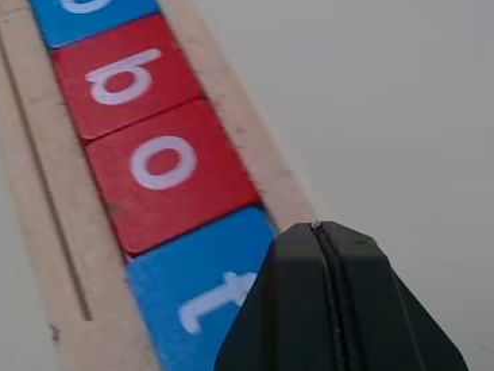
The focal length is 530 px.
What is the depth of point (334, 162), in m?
0.129
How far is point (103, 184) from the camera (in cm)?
12.1
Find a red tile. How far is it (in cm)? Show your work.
Pixel: (170, 174)
Edges: (106, 202), (232, 146)
Apparent size = √((232 - 106)² + (202 - 146)²) = 138 px
Actual size ≈ 3.1 cm
Depth = focal length · actual size / apparent size = 530 · 3.1 / 138 = 11.9 cm
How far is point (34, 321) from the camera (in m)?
0.116
